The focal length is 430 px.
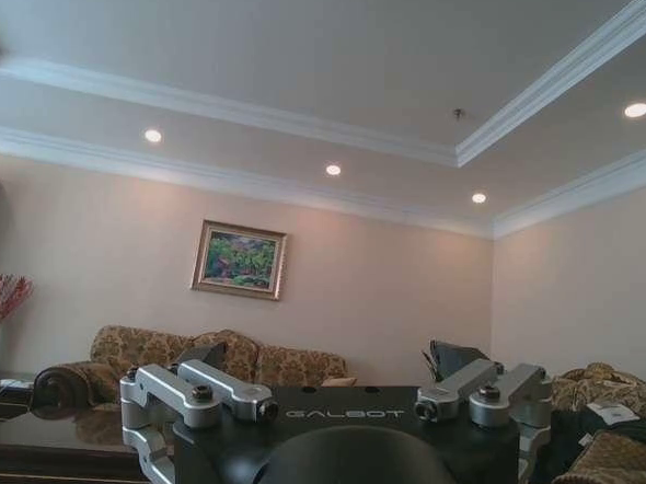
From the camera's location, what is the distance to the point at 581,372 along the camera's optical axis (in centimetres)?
241.4

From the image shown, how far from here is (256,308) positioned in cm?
380.3

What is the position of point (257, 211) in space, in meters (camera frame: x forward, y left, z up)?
(4.003, 0.611, 0.280)

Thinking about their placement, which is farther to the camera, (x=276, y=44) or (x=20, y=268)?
(x=20, y=268)

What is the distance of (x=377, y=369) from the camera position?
3922 millimetres

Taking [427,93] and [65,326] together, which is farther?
[65,326]

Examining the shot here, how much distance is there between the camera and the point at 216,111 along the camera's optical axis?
305.3cm

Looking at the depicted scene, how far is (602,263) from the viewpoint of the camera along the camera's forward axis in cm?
318.0

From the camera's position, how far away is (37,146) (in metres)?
3.638

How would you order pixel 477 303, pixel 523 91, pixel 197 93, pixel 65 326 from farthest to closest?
pixel 477 303
pixel 65 326
pixel 197 93
pixel 523 91

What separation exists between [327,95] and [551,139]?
154.0cm

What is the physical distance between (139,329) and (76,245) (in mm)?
956

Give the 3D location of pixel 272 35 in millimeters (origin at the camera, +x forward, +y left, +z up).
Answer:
(2380, 283, 1147)

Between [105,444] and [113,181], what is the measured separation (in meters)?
2.740

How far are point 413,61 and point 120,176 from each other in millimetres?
2695

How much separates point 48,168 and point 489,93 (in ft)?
11.710

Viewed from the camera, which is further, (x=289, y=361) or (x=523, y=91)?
(x=289, y=361)

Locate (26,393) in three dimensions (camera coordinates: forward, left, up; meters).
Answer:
(2.539, 1.829, -0.939)

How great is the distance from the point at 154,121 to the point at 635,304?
362.4 cm

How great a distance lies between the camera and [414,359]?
402.5 cm

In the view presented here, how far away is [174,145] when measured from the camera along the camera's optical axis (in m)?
3.593

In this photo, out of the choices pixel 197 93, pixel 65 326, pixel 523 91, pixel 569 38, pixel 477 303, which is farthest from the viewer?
pixel 477 303

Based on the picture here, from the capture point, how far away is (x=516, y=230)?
421.3 centimetres
